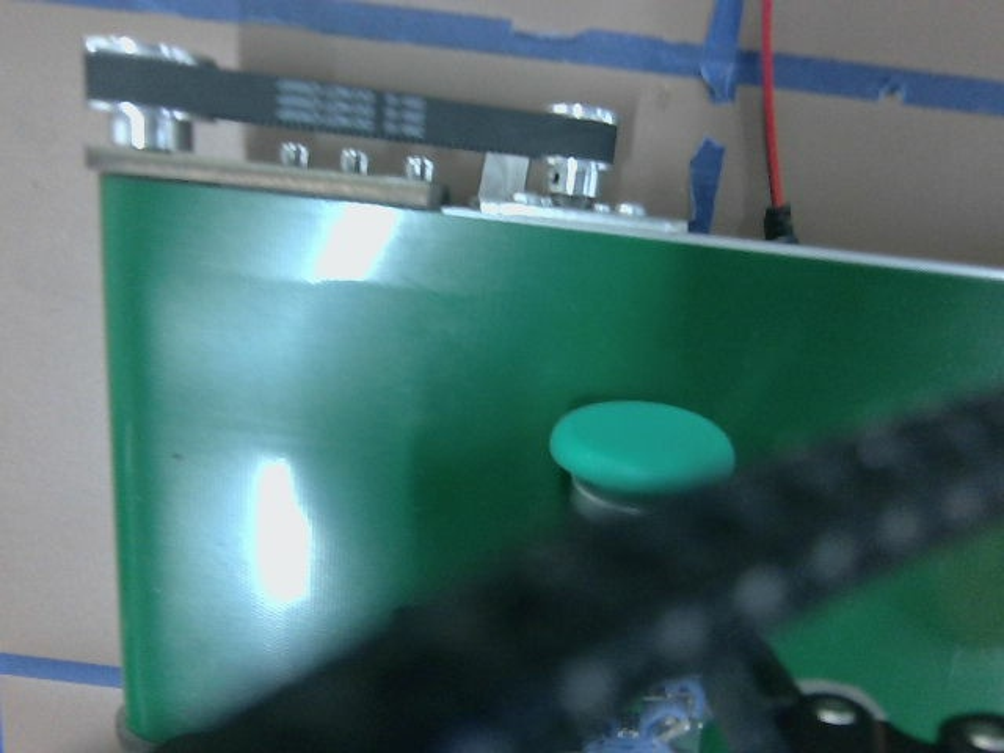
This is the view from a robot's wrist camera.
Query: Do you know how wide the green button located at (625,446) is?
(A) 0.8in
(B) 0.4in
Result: (A) 0.8in
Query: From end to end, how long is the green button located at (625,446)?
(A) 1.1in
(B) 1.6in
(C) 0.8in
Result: (B) 1.6in
